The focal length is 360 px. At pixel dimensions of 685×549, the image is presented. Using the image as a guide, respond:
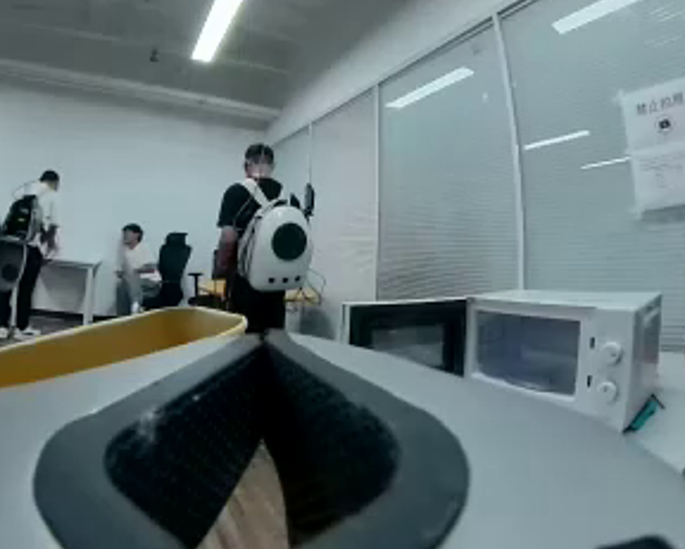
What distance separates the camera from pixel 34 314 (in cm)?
308.0

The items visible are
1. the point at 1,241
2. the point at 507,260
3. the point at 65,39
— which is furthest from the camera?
the point at 65,39

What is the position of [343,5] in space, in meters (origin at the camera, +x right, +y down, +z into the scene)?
(0.111, -2.421, 2.720)

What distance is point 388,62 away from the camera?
7.588ft

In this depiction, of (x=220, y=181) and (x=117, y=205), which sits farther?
(x=220, y=181)

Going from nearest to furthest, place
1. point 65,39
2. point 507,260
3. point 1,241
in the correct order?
point 507,260 < point 1,241 < point 65,39

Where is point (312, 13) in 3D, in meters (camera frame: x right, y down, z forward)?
(-0.210, -2.637, 3.036)

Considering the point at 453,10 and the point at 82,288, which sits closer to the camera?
the point at 453,10

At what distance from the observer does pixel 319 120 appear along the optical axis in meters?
3.19

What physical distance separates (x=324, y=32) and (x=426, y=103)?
177.1cm

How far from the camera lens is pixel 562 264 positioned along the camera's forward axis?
58.74 inches

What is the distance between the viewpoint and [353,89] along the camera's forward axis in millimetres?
2700

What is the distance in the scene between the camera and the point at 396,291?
2383 mm

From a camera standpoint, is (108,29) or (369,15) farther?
(108,29)

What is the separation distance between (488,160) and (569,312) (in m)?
1.22

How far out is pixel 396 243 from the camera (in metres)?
2.37

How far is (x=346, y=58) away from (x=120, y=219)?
291.8 centimetres

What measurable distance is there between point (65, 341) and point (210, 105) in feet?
13.43

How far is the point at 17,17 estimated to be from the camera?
233.6cm

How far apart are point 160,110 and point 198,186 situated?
1.04 meters

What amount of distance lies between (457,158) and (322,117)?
1678mm

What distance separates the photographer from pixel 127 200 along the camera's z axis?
3.46m

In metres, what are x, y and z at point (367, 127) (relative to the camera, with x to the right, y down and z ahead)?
(0.217, -1.085, 2.577)
